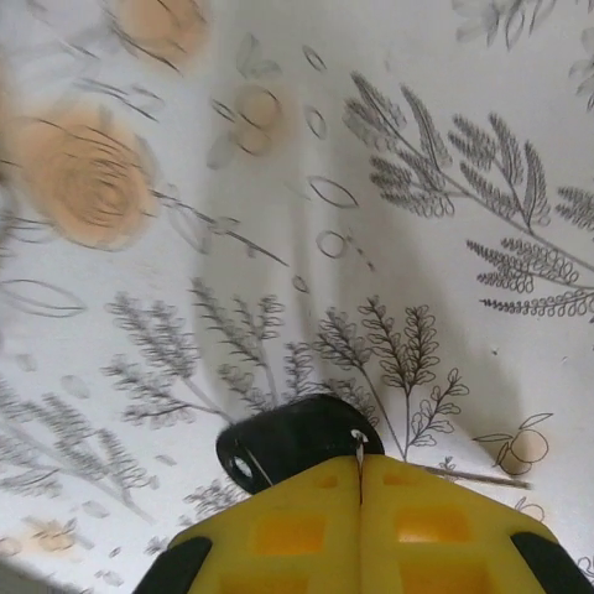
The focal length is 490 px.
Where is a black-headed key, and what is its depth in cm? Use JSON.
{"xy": [291, 443], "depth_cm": 11.2}
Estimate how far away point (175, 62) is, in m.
0.099
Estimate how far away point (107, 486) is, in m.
0.128
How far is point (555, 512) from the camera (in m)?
0.123
